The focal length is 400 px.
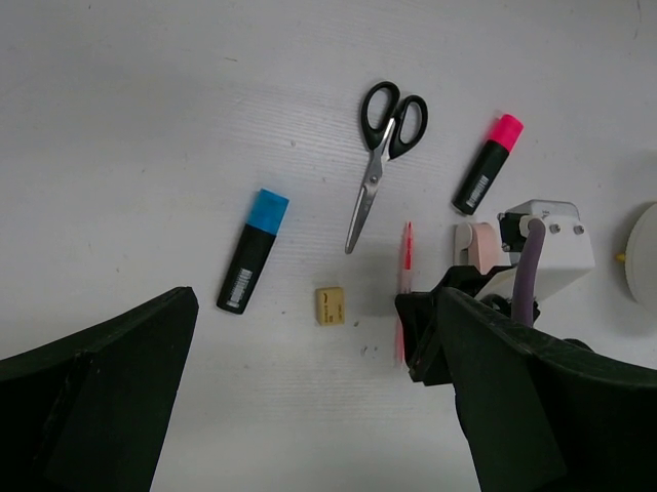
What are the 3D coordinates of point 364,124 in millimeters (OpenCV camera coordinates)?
(30, -113, 356)

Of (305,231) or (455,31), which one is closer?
(305,231)

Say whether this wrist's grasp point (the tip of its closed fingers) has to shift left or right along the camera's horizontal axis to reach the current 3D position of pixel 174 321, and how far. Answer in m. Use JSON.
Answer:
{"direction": "left", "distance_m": 0.045}

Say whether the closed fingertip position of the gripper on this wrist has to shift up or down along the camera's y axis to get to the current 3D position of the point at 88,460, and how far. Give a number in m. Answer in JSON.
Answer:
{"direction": "down", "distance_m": 0.028}

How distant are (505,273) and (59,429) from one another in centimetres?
24.5

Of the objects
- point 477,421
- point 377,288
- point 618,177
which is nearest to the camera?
point 477,421

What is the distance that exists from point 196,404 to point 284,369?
0.079 m

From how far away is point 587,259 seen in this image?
238 mm

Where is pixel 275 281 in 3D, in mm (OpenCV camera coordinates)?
(-49, 26, 350)

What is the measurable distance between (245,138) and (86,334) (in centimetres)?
26.1

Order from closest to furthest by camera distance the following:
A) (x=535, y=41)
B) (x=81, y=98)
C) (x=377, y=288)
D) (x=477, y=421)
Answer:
1. (x=477, y=421)
2. (x=81, y=98)
3. (x=377, y=288)
4. (x=535, y=41)

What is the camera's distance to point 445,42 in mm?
380

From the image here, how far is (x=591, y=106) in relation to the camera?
0.441m

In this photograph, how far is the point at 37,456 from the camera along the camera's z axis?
0.071 m

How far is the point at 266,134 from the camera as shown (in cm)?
33.7

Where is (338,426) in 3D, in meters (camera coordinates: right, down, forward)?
(0.006, 0.167, 0.380)

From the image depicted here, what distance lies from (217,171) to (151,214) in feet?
0.203

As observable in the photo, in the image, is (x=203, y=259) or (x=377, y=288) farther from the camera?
(x=377, y=288)

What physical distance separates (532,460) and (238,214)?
0.955 feet

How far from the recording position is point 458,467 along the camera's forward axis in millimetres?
427

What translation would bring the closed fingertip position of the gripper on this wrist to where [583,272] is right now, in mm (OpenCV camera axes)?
(157, -4, 90)

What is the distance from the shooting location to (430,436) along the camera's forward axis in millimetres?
413

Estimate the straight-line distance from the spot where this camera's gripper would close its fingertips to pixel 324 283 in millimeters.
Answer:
215

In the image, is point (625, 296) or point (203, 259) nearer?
point (203, 259)

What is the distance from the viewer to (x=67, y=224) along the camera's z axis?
0.981ft

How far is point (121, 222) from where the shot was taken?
31.0 centimetres

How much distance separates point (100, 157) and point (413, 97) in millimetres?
266
